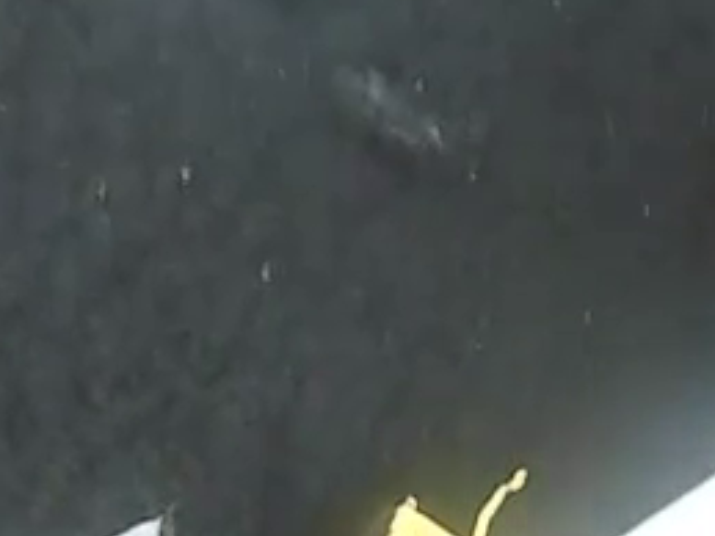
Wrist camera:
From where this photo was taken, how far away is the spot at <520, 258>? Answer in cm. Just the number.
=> 18.5
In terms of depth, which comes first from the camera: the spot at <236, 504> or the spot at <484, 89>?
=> spot at <236, 504>
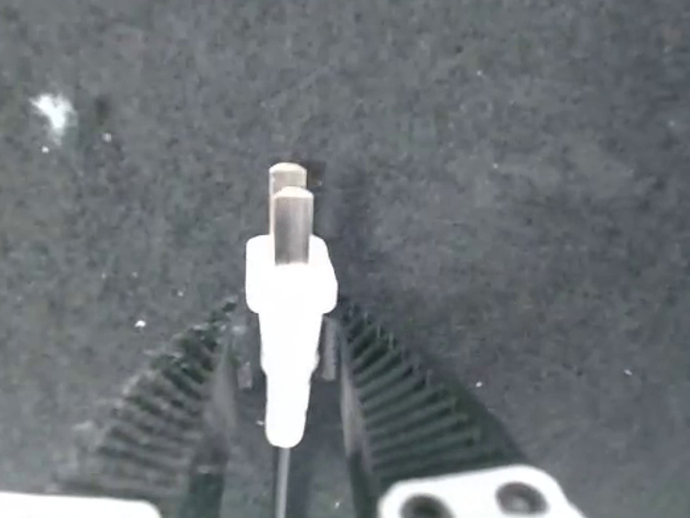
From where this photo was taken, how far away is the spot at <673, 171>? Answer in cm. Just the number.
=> 11.4
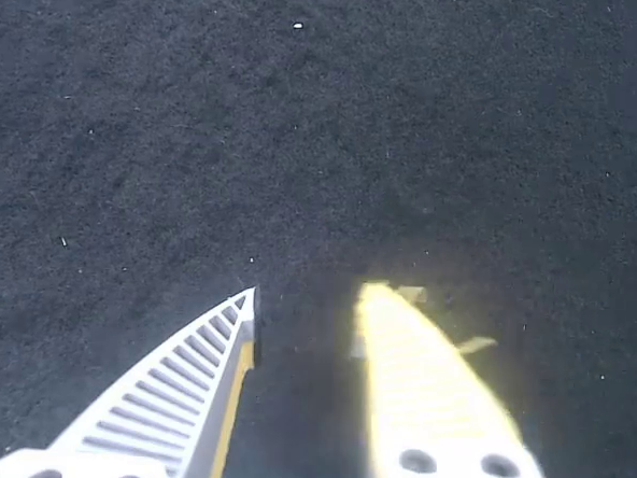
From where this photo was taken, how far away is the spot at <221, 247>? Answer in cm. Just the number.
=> 18.7
